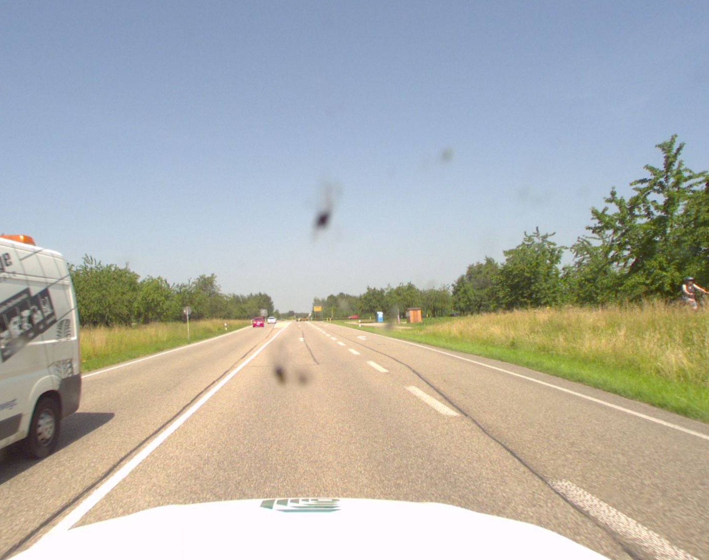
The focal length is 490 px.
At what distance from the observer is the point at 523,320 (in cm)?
2312

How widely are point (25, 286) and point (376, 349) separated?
17.9 meters

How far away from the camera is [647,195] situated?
26.3 metres

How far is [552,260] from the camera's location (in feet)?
142

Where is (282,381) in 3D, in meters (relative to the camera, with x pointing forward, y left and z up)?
(11.68, 1.83, -2.46)

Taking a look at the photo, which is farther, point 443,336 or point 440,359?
point 443,336

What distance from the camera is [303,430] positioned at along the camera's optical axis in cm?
647

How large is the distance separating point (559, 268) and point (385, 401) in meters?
39.5

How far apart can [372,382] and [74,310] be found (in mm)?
6960

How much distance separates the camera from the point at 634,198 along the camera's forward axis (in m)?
25.9

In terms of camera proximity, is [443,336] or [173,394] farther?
[443,336]

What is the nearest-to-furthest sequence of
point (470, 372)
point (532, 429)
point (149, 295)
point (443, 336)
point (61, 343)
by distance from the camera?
point (61, 343)
point (532, 429)
point (470, 372)
point (443, 336)
point (149, 295)

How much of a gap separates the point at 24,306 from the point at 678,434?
7.68m

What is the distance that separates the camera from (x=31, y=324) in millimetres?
4835

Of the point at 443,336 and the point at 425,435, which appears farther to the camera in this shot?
the point at 443,336

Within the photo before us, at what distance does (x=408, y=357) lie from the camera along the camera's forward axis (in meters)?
17.7

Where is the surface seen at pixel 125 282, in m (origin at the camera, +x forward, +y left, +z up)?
(52.08, 26.03, -0.27)

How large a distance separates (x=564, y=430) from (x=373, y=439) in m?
2.50

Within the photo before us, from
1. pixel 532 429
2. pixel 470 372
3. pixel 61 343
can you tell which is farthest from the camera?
pixel 470 372

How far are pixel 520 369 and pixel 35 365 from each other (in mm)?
12418

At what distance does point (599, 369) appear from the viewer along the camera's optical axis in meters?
12.9

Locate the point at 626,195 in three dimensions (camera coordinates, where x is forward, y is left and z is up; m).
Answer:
(24.88, -12.40, 3.78)

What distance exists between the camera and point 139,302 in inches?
1965
